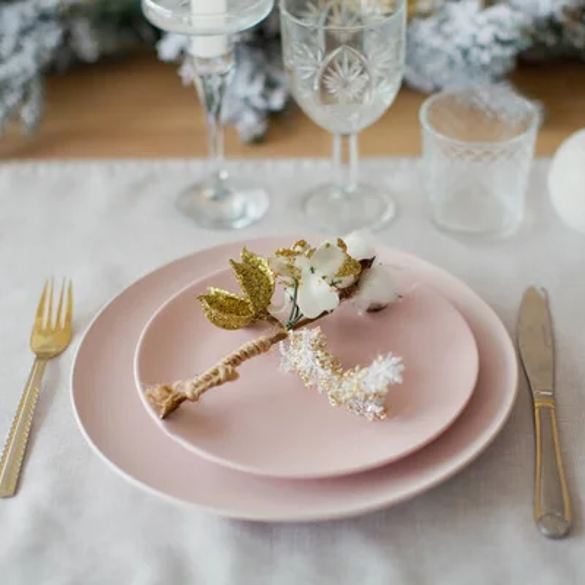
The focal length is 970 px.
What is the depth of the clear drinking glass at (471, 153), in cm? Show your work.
Edges: (479, 85), (479, 239)
True span across the line of sight ~ 16.0 cm
Apparent span = 239 - 85 = 154 px
Distance = focal length * true span / apparent span = 970 * 16.0 / 154 = 100.8 cm
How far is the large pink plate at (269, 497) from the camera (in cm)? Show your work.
Edges: (69, 377), (519, 377)
True span across the line of sight ~ 32.8 cm
Apparent span = 519 - 69 = 450 px
Distance = focal length * true span / apparent span = 970 * 32.8 / 450 = 70.7 cm
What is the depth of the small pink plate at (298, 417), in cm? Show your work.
Edges: (134, 363), (475, 387)
True span across the line of sight ~ 26.2 cm
Apparent span = sqrt((475 - 134)**2 + (387 - 363)**2) = 342 px
Distance = focal length * true span / apparent span = 970 * 26.2 / 342 = 74.3 cm
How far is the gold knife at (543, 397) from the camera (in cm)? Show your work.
Edges: (529, 286), (556, 539)
True span across the line of sight ~ 19.9 cm
Apparent span = sqrt((556 - 529)**2 + (539 - 286)**2) = 254 px
Distance = focal length * true span / apparent span = 970 * 19.9 / 254 = 76.0 cm
